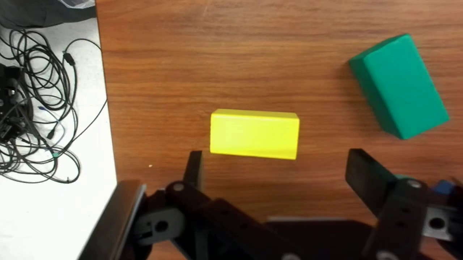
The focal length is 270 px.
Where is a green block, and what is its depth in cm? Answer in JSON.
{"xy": [388, 67], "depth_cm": 15.9}
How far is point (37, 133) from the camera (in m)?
1.093
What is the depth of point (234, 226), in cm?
8.3
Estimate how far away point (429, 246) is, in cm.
23.4
